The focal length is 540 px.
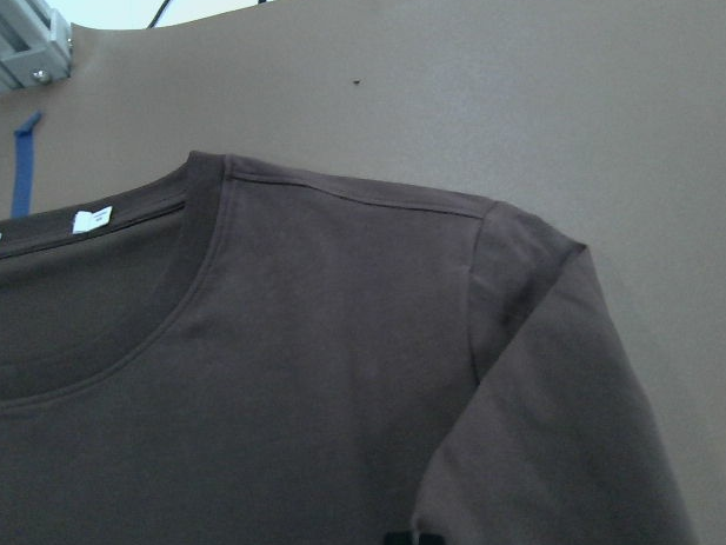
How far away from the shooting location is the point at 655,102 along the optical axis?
0.266m

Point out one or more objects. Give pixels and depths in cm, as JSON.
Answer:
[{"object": "sleeve", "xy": [544, 381], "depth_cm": 21.4}]

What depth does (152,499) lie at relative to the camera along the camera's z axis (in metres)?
0.217

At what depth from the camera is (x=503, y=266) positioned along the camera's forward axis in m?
0.240

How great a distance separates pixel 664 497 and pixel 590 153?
0.500ft

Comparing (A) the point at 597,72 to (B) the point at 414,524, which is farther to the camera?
(A) the point at 597,72

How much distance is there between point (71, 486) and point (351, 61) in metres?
0.246

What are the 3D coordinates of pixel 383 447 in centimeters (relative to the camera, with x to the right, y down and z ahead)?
(0.8, 6.9, 21.5)

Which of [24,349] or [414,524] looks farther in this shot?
[24,349]

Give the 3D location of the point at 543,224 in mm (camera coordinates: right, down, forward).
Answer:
(82, -22, 246)

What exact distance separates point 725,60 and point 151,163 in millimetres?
300

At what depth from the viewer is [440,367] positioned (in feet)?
0.738

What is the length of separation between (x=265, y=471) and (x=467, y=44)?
9.39 inches

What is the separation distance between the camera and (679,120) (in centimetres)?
26.1

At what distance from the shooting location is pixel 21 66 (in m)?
0.299

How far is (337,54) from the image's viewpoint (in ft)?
0.999

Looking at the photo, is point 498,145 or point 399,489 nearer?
point 399,489

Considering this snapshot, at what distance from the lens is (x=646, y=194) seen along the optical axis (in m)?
0.246
